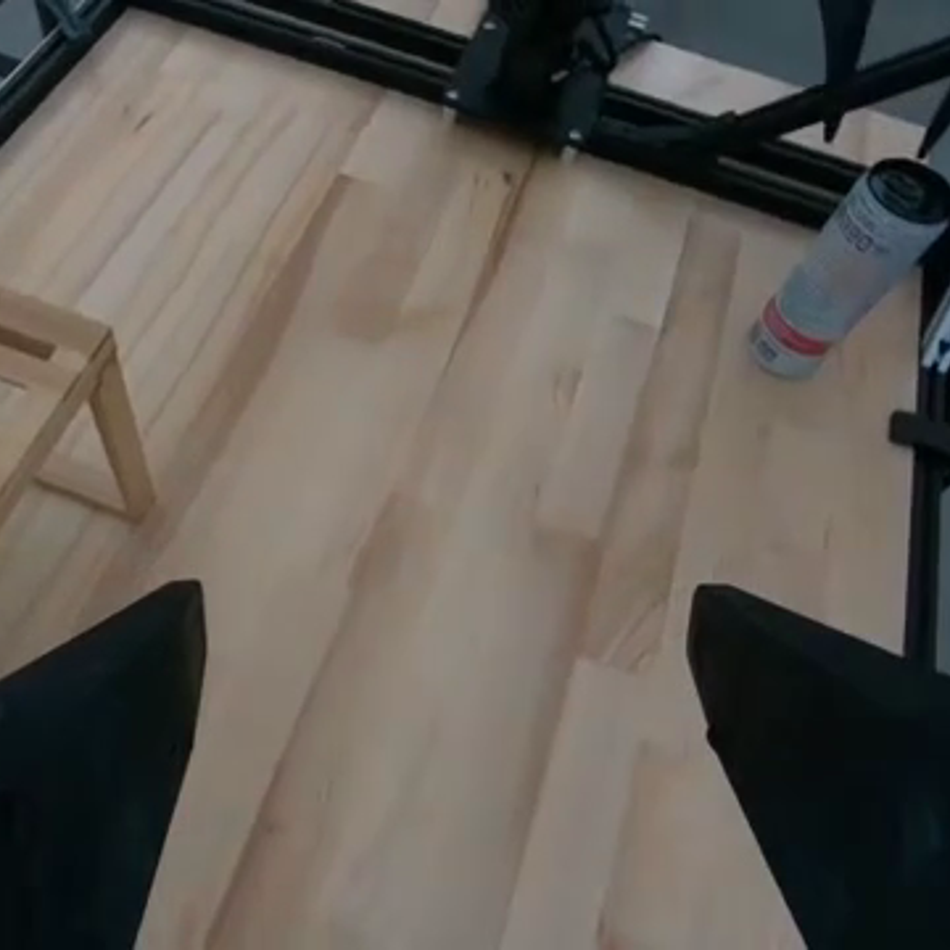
What depth would a depth sensor at the camera report for the can seen at <887, 222>? Round it.
50 centimetres

Estimate the physical length of the can seen at <887, 222> from the picture. Round it.
16 centimetres

Would you mind estimating how wide the can seen at <887, 222> is? Round it.
6 centimetres

